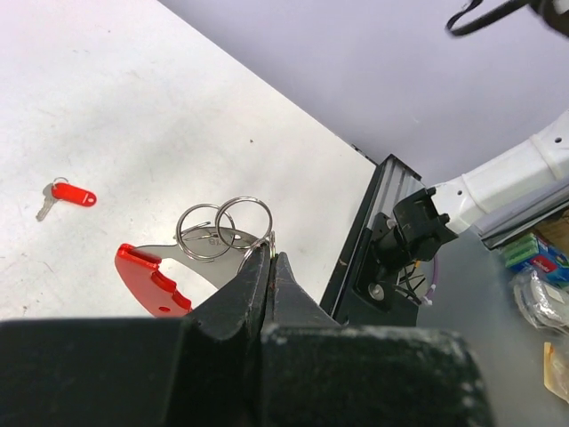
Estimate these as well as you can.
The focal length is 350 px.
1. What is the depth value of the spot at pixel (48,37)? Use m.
0.536 m
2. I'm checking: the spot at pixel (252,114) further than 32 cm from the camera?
yes
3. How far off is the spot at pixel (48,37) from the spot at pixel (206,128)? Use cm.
27.3 cm
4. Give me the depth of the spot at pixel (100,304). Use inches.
14.4 in
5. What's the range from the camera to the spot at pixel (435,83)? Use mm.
681 mm
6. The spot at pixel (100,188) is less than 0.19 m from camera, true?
no
